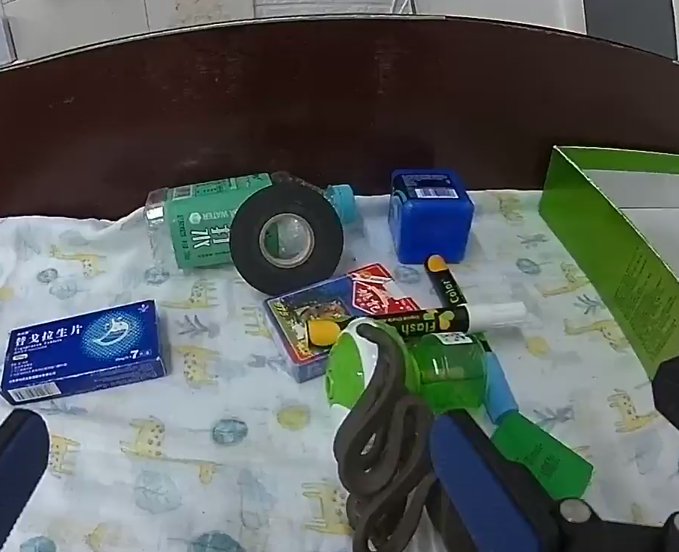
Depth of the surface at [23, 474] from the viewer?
approx. 0.076 meters
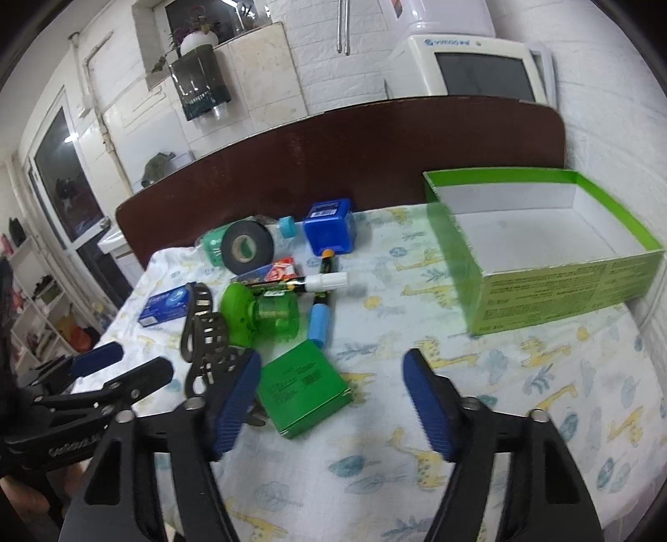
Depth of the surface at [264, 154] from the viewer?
approx. 0.313 meters
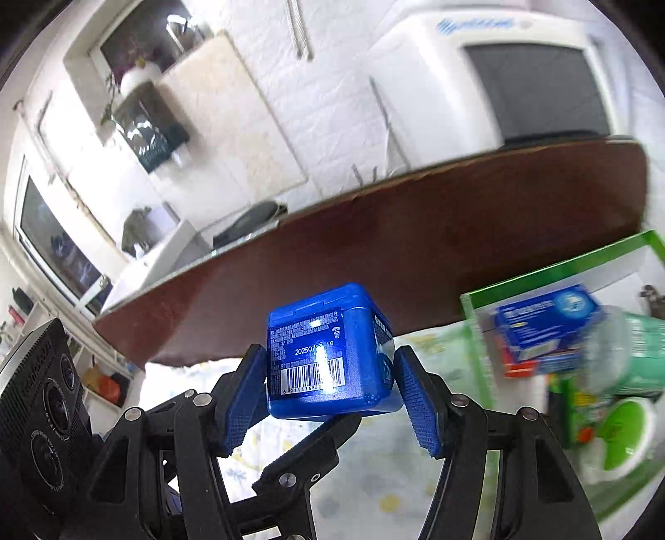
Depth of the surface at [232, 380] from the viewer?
approx. 0.090 meters
